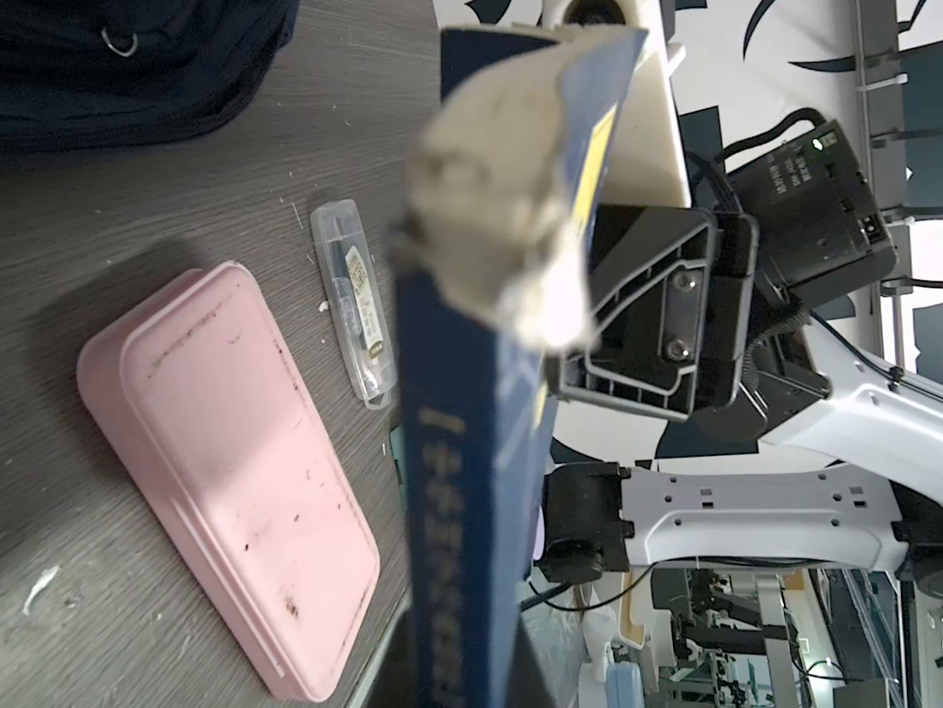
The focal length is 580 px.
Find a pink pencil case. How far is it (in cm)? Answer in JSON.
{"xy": [188, 379], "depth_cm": 23.3}
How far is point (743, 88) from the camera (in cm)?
65.1
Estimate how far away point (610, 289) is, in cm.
15.5
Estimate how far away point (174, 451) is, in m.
0.222
